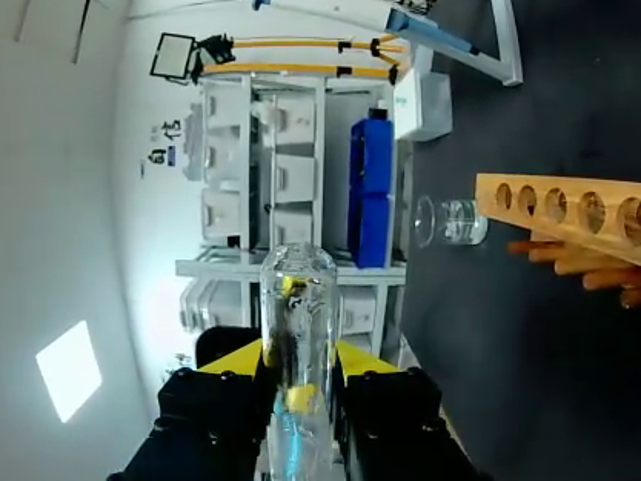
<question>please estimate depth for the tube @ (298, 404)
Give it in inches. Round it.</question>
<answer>approximately 4 in</answer>
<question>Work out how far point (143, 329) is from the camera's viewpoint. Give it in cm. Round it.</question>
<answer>approximately 258 cm</answer>
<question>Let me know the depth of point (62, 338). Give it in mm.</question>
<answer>approximately 1610 mm</answer>
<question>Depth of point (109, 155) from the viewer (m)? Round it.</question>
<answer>approximately 2.21 m</answer>
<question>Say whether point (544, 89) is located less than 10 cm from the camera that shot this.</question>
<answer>no</answer>
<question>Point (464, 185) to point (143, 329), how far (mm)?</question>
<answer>approximately 2948 mm</answer>
